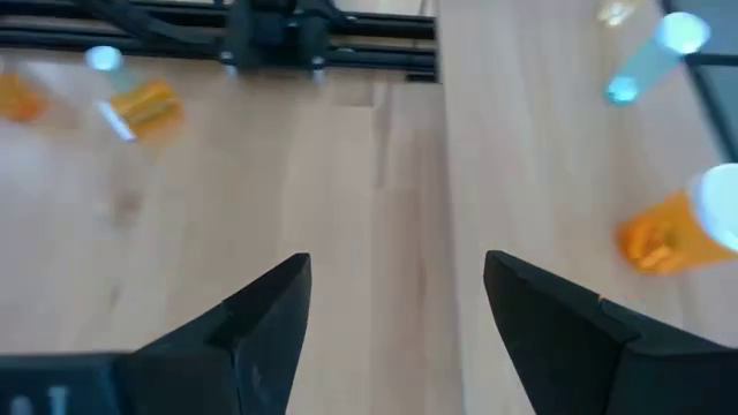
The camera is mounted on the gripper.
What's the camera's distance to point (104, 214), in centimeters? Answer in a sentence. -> The z-distance from the camera to point (104, 214) is 36.9 cm.
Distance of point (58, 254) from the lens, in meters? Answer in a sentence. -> Point (58, 254) sits 0.350 m from the camera.
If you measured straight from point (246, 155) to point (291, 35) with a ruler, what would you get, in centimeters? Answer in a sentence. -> A straight line from point (246, 155) to point (291, 35) would be 15.1 cm long.
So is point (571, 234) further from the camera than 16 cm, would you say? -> yes
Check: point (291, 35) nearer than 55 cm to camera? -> yes
